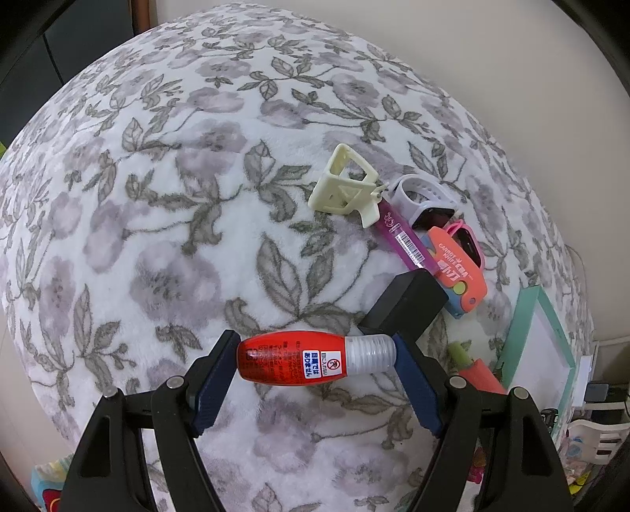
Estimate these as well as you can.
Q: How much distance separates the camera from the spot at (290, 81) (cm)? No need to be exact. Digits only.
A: 22
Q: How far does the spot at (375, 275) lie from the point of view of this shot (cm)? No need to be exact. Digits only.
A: 18
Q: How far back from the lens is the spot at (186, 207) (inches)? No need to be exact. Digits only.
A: 6
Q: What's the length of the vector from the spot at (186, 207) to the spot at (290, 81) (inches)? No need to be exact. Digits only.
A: 8
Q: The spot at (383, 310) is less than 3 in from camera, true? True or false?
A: false
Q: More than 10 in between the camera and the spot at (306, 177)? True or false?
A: false
